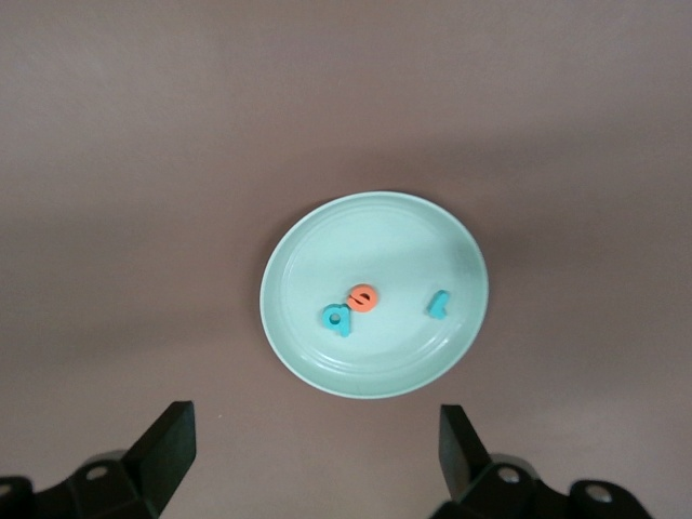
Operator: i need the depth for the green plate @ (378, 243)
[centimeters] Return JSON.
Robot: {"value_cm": 36.5}
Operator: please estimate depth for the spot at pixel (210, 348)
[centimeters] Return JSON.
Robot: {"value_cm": 39.4}
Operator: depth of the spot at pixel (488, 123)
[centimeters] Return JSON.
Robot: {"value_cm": 34.1}
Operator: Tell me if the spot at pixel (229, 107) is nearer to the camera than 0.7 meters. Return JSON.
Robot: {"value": true}
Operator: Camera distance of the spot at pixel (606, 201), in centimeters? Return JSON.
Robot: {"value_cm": 37.1}
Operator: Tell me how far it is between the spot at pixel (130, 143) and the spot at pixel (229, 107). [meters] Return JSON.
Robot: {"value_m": 0.084}
